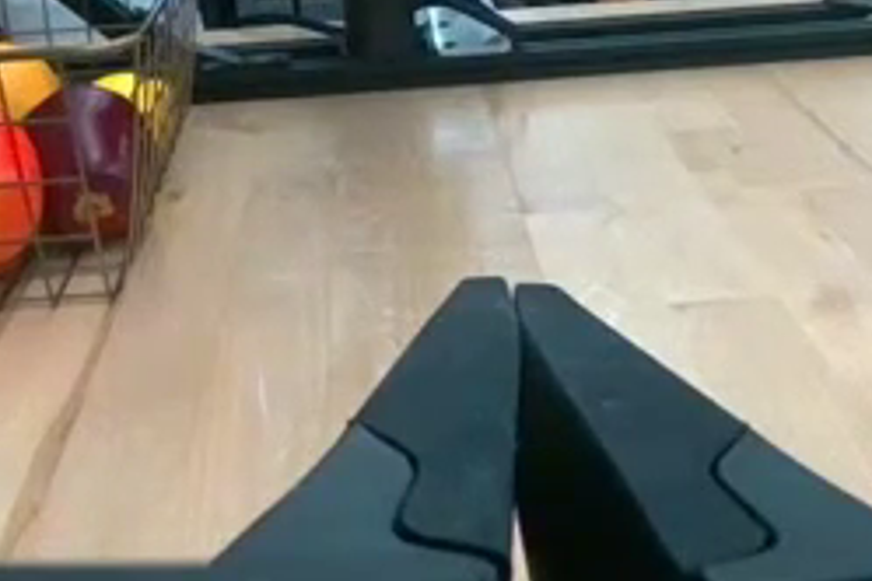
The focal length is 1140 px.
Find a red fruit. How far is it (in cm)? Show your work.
Position in the image: (82, 120)
Edges: (82, 85), (82, 239)
Size in the image = 239 - 85 = 154 px
Real size ~ 7.6 cm
Depth = focal length * real size / size in the image = 1140 * 7.6 / 154 = 56.3 cm
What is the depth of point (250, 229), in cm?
56.8
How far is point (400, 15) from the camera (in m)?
0.757
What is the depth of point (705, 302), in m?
0.473
